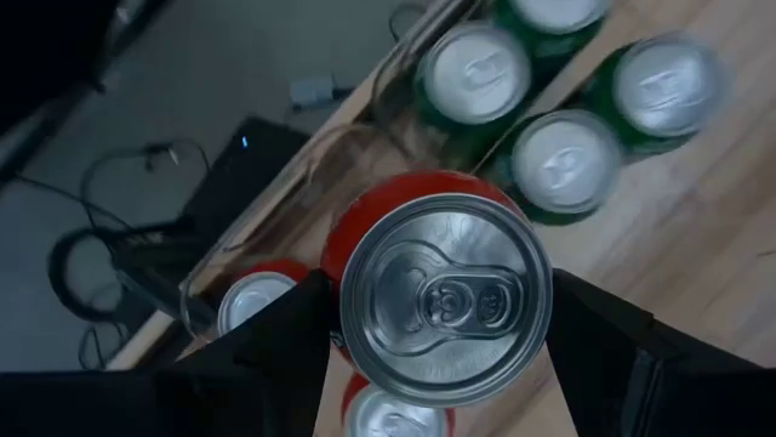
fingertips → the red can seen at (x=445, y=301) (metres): 0.01
